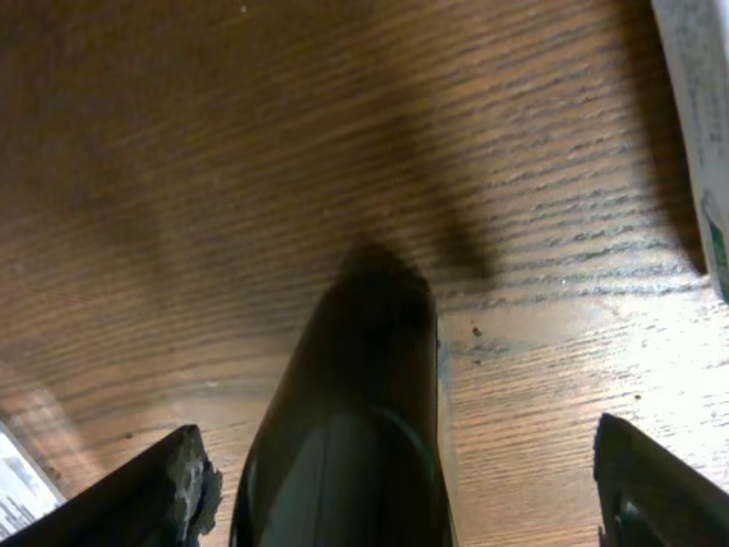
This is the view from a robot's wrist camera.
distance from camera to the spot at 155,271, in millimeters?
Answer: I'd estimate 131 millimeters.
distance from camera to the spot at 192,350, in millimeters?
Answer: I'd estimate 140 millimeters.
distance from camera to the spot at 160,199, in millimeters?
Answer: I'd estimate 123 millimeters.
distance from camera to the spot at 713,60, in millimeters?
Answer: I'd estimate 78 millimeters.
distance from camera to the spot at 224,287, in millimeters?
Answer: I'd estimate 131 millimeters.
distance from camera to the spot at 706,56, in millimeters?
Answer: I'd estimate 80 millimeters.
